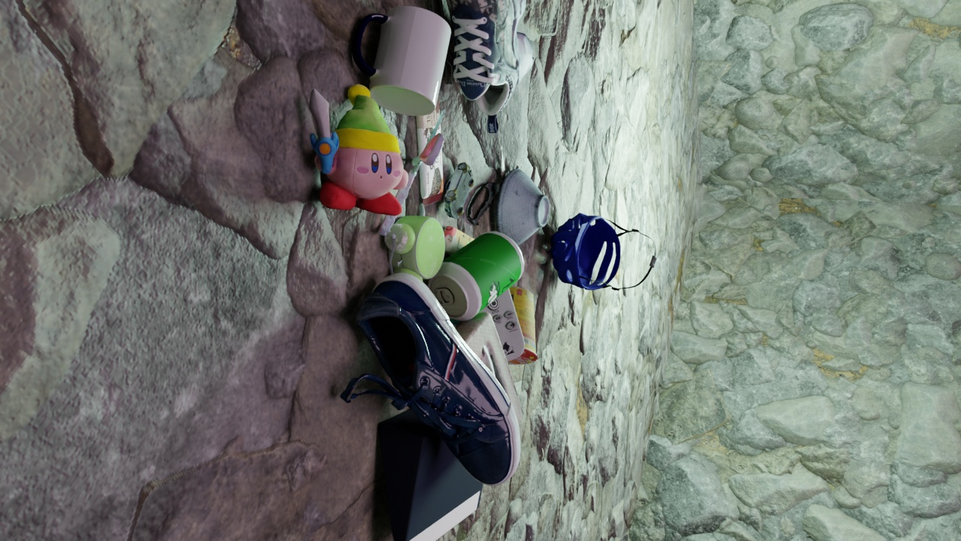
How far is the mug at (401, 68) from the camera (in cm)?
78.6
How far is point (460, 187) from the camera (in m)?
0.975
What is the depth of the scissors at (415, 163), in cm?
81.6
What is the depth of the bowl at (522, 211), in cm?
117.1
